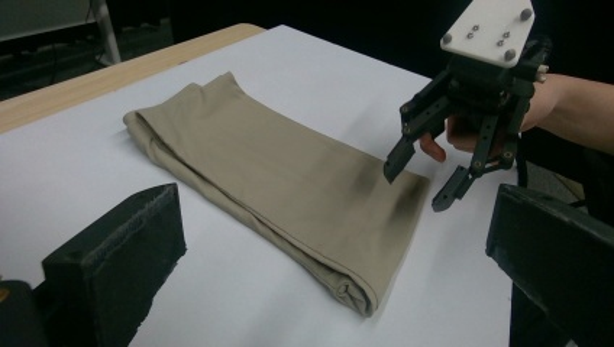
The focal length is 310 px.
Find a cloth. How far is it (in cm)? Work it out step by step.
Location: (275, 174)
Opposite edges: (137, 110), (406, 253)
Apparent size = sqrt((406 - 137)^2 + (253 - 110)^2) = 305 px
Actual size ≈ 31.4 cm
Depth = focal length * actual size / apparent size = 310 * 31.4 / 305 = 31.9 cm
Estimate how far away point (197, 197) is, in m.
0.298
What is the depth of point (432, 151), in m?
0.315
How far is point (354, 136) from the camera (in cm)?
40.8
